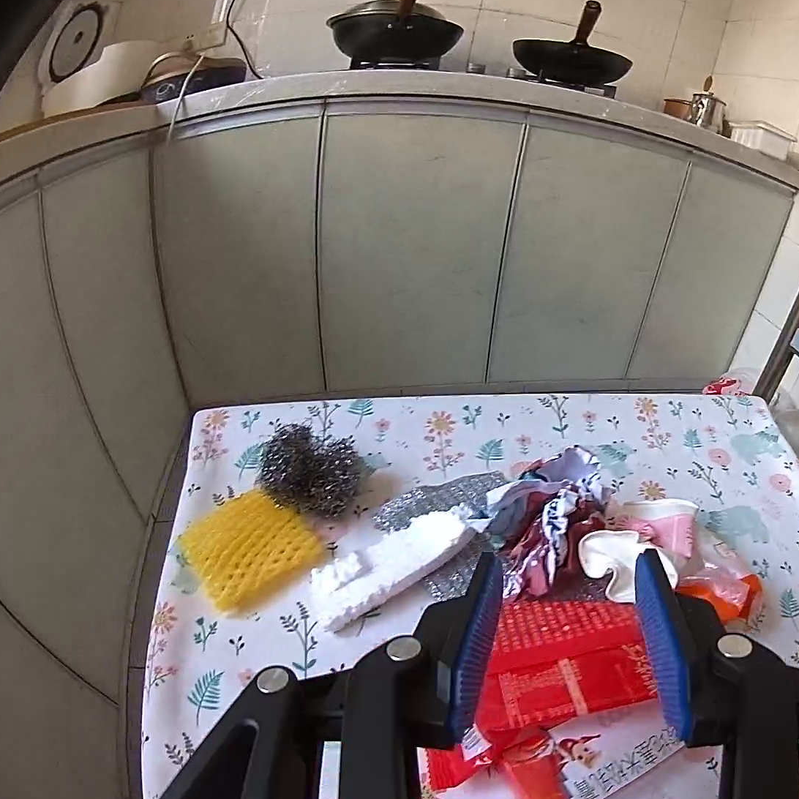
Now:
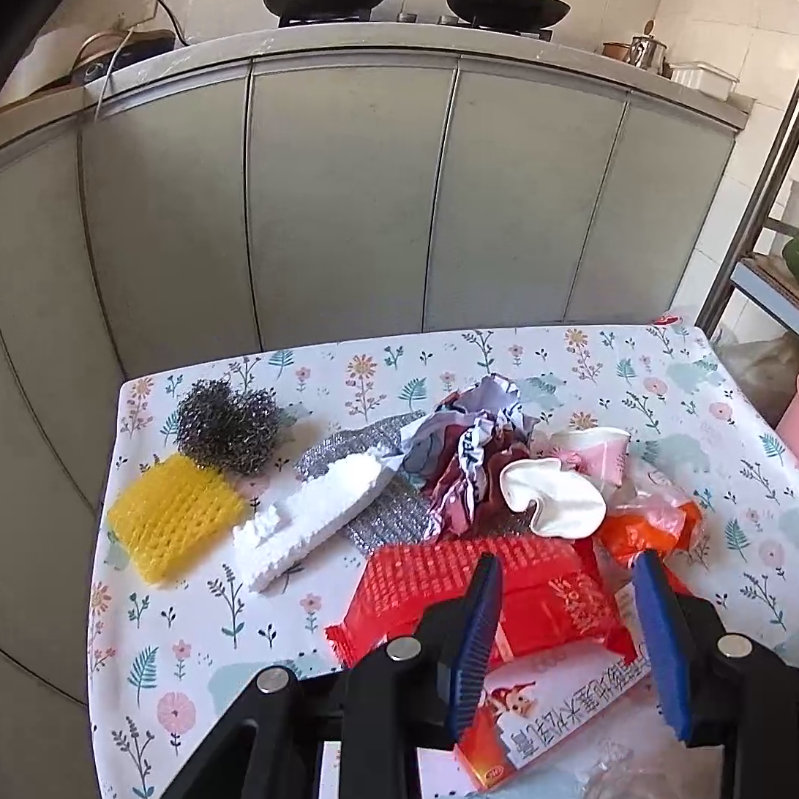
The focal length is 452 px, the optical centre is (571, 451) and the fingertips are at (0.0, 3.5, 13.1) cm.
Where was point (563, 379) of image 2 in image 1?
[633, 447]
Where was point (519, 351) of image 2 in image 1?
[593, 418]
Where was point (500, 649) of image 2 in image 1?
[575, 704]
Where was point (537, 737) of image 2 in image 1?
[598, 785]
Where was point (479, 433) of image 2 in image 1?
[564, 504]
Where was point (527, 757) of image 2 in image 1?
out of view
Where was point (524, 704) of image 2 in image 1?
[589, 755]
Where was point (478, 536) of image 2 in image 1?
[555, 598]
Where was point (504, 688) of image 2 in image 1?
[571, 739]
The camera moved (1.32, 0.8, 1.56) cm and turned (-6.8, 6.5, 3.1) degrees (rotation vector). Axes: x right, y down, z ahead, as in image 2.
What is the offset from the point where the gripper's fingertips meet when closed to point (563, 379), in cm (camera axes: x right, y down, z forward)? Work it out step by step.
Match in image 1: (633, 447)
Lens distortion: small
With the camera's turn undone = (633, 447) rotated by (6.8, -6.5, -3.1) degrees = (580, 391)
Disparity in x = 580 − 563 = 17 px
Pixels from centre = 580 − 571 = 9 px
Depth = (focal length × move right − pixels from centre × move ahead) / disparity = (452 × 1.32 − 9 × 1.56) / 17 = (596.64 − 14.04) / 17 = 582.6 / 17 = 34.3 cm
Right of the camera = (x − centre x) × depth / focal length = (563 − 571) × 34.3 / 452 = -0.6 cm
Down from the camera = (y − centre y) × depth / focal length = (379 − 451) × 34.3 / 452 = -5.5 cm
From the fingertips = (right, down, depth) − fingertips = (-0.6, -5.5, 34.3) − (0.0, 3.5, 13.1) = (-0.6, -9.0, 21.2) cm
Would closing now pinch that exact spot? no
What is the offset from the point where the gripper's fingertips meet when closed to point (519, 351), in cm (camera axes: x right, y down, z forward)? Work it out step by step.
Match in image 1: (593, 418)
Lens distortion: small
With the camera's turn undone = (593, 418) rotated by (6.8, -6.5, -3.1) degrees = (538, 363)
Disparity in x = 538 − 519 = 19 px
Pixels from centre = 538 − 571 = -33 px
Depth = (focal length × move right − pixels from centre × move ahead) / disparity = (452 × 1.32 − (-33) × 1.56) / 19 = (596.64 − (-51.48)) / 19 = 648.12 / 19 = 34.1 cm
Right of the camera ≈ -4.0 cm
Down from the camera ≈ -7.7 cm
From the fingertips = (right, down, depth) − fingertips = (-4.0, -7.7, 34.1) − (0.0, 3.5, 13.1) = (-4.0, -11.2, 21.0) cm
Would closing now pinch that exact spot? no
